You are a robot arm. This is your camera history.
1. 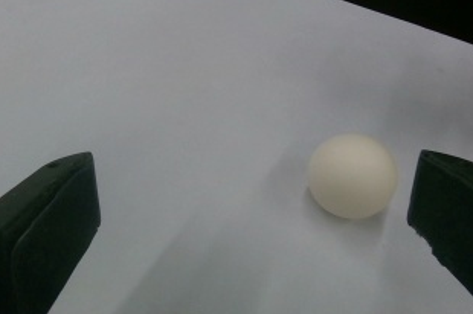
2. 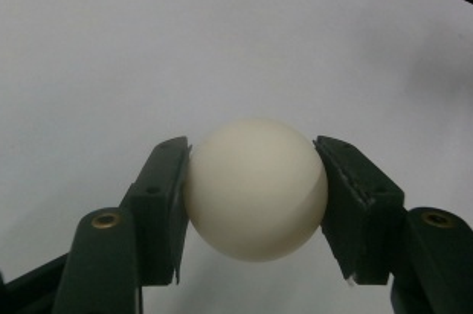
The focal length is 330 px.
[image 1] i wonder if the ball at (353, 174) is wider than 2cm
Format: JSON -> {"answer": true}
